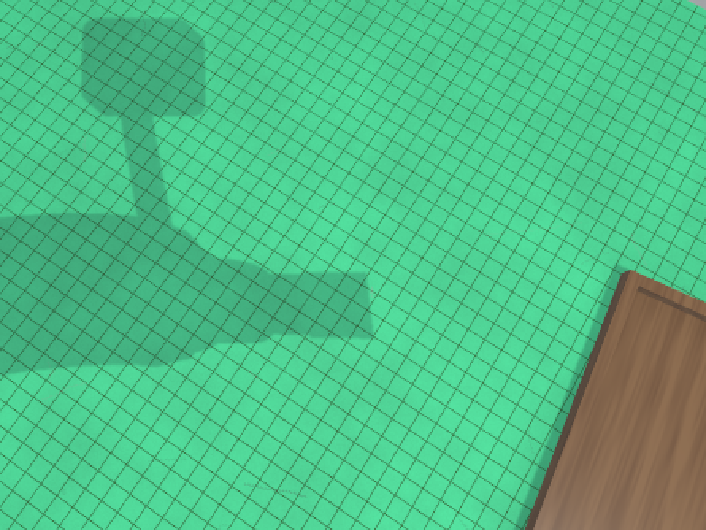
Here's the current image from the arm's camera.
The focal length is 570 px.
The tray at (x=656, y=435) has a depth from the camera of 0.276 meters.
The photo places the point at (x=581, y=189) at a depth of 0.306 meters.
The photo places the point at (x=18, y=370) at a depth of 0.283 meters.
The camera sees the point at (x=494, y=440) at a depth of 0.278 meters.
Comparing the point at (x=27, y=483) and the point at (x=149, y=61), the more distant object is the point at (x=149, y=61).
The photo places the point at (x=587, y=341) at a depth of 0.288 meters.
